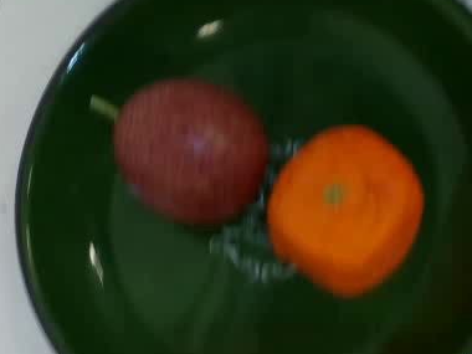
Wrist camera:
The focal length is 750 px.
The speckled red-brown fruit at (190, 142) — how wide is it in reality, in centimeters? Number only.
6.5
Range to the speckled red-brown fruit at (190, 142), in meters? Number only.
0.296
